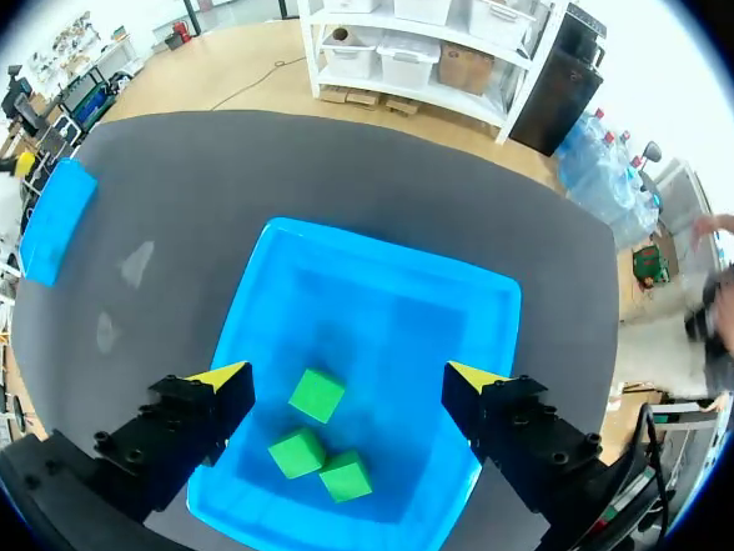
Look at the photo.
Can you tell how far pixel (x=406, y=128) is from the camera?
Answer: ~1.205 m
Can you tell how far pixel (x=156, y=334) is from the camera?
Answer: ~0.204 m
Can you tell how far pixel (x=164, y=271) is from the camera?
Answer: ~0.225 m
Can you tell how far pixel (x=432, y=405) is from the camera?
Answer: ~0.187 m
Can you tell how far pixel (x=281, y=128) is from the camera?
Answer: ~0.280 m
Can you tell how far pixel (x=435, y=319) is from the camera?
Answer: ~0.207 m
